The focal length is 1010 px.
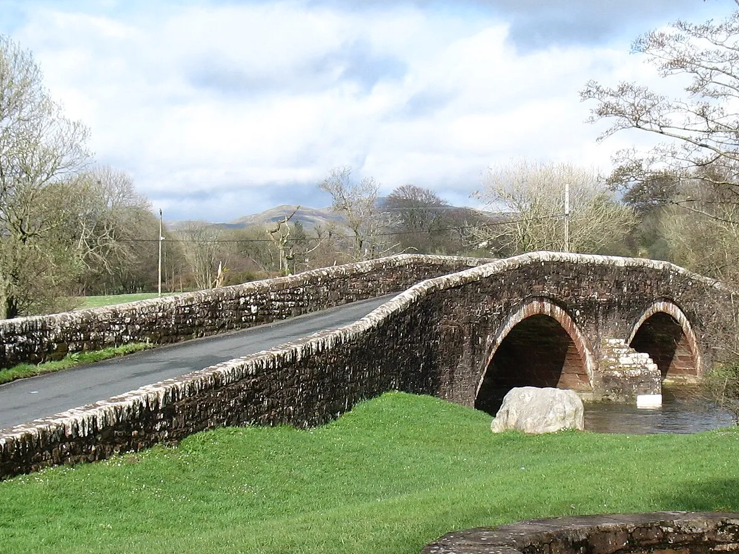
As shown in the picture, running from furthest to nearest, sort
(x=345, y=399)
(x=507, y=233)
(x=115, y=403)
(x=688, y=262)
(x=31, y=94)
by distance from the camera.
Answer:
(x=507, y=233)
(x=688, y=262)
(x=31, y=94)
(x=345, y=399)
(x=115, y=403)

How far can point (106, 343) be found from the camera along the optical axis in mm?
18894

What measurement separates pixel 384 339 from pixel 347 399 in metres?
2.13

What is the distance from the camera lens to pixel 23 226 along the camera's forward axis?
101 feet

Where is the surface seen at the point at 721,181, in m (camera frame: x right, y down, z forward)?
(8.91, -2.43, 25.15)

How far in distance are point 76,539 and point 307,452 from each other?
5.19m

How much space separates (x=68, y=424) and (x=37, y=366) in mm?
6190

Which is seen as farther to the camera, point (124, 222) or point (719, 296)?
point (124, 222)

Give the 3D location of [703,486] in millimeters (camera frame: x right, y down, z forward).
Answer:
(2942, 1843, 8577)

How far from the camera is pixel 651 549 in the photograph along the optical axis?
5.41m

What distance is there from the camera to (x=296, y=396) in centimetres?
1568

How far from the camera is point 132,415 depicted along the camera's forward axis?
1226 centimetres

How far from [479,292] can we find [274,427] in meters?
9.78

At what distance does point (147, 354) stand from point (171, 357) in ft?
2.38

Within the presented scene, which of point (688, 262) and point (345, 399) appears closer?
point (345, 399)

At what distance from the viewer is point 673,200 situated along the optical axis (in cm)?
2661

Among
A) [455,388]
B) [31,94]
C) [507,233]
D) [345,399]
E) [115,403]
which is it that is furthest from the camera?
[507,233]

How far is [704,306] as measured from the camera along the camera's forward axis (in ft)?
107

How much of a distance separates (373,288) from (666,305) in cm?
1024

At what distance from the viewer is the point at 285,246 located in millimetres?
48060

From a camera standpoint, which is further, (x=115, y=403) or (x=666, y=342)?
(x=666, y=342)

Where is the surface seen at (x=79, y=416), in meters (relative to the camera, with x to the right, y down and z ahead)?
(-3.29, 1.59, 11.64)

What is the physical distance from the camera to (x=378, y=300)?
26.3 m
